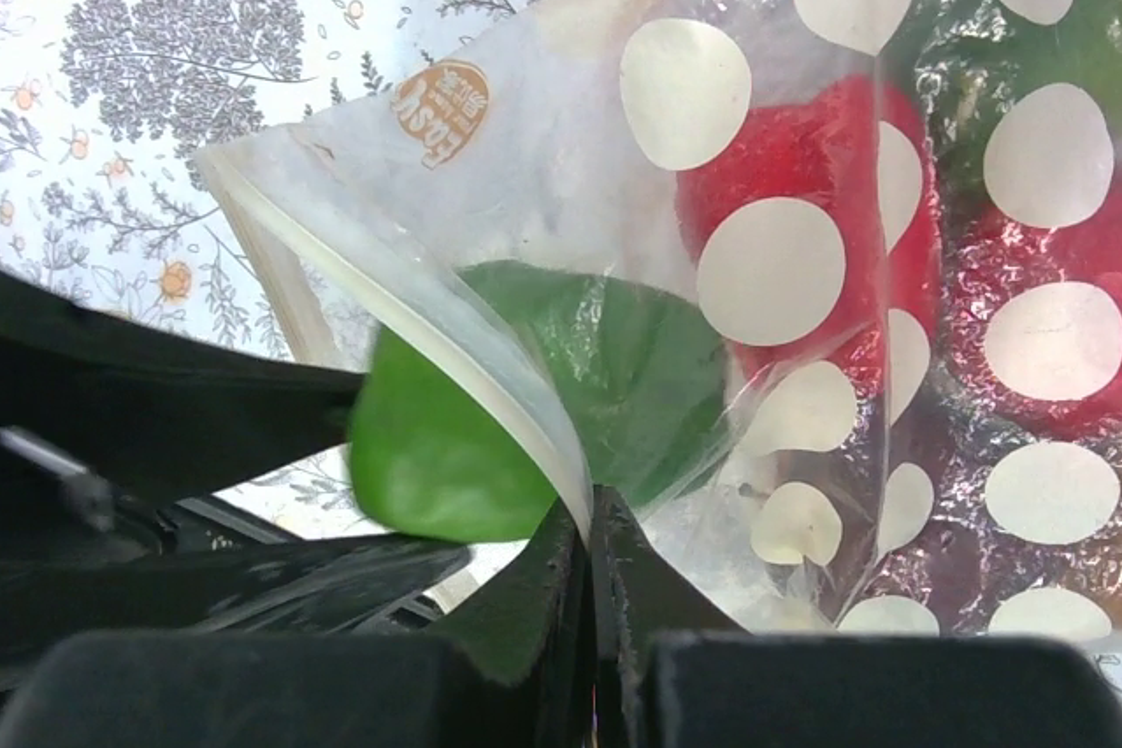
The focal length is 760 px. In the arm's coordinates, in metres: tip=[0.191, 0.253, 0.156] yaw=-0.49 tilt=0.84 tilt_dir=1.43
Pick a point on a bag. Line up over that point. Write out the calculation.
Bag: at (787, 246)
Where the gripper would land: (737, 422)
Error right in the picture ≈ 0.034 m
Error up in the picture ≈ 0.051 m
Picture right, in the arm's axes = (cos(yaw), sin(yaw)) = (cos(-0.49), sin(-0.49)) = (0.882, -0.471)
Picture up, in the arm's axes = (-sin(yaw), cos(yaw)) = (0.471, 0.882)
Move = error right * picture right + error up * picture up = 0.034 * (0.882, -0.471) + 0.051 * (0.471, 0.882) = (0.054, 0.029) m
Goal = tip + move = (0.191, 0.253) + (0.054, 0.029) = (0.245, 0.282) m
Distance to move = sqrt(0.054^2 + 0.029^2) = 0.061 m
Lined up to begin with (within 0.02 m)? 0.061 >= 0.02, so no
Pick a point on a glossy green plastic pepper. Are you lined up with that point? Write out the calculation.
Glossy green plastic pepper: at (622, 341)
Where the gripper would land: (737, 422)
Error right in the picture ≈ 0.001 m
Error up in the picture ≈ 0.032 m
Picture right, in the arm's axes = (cos(yaw), sin(yaw)) = (cos(-0.49), sin(-0.49)) = (0.882, -0.471)
Picture up, in the arm's axes = (-sin(yaw), cos(yaw)) = (0.471, 0.882)
Move = error right * picture right + error up * picture up = 0.001 * (0.882, -0.471) + 0.032 * (0.471, 0.882) = (0.016, 0.028) m
Goal = tip + move = (0.191, 0.253) + (0.016, 0.028) = (0.207, 0.281) m
Distance to move = sqrt(0.016^2 + 0.028^2) = 0.032 m
Lined up (within 0.02 m)? 0.032 >= 0.02, so no
